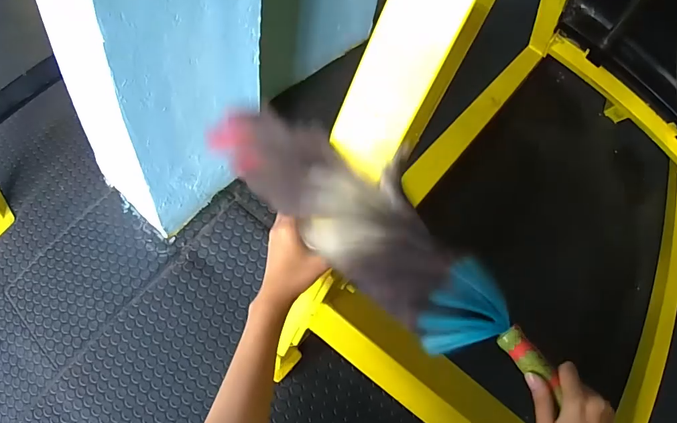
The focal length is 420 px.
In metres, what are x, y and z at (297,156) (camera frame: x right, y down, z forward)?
(-0.036, -0.049, 0.368)

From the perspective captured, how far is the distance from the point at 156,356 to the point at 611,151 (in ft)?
4.660

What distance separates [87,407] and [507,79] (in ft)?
4.230

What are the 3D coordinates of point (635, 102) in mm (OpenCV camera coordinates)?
(939, -385, 1037)

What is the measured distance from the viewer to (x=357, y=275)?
350 millimetres

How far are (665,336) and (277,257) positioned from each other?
3.067 feet

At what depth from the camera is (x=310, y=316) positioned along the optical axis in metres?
0.508

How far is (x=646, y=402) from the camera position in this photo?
0.626 meters

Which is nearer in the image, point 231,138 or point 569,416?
point 569,416

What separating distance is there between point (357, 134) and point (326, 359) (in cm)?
44.4

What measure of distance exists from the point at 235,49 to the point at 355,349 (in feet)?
1.510

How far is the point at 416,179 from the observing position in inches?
32.12

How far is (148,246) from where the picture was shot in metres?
0.725

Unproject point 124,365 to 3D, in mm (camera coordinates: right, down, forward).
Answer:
(-363, 251, 596)

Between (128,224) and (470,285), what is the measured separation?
668 mm

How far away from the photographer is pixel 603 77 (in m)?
1.031

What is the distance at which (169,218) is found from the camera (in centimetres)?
70.7

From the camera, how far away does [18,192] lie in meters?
0.733

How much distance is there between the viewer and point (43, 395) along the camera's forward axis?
536 millimetres
